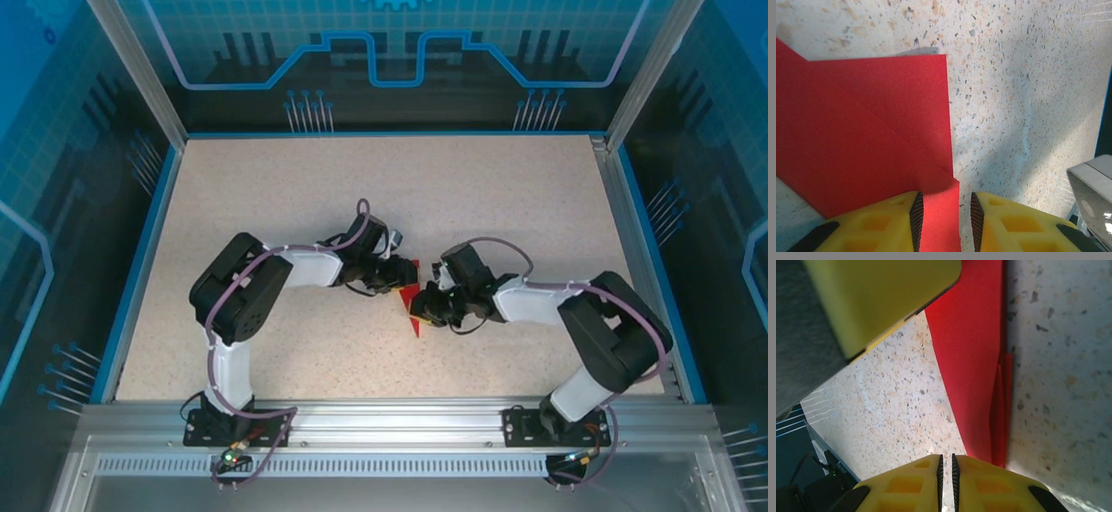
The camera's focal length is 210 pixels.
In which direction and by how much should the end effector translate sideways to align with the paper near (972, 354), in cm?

right 1.0 cm

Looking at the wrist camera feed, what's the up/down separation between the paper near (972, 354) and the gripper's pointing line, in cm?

up 4.9 cm

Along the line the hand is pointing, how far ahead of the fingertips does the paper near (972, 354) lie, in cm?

0.9 cm

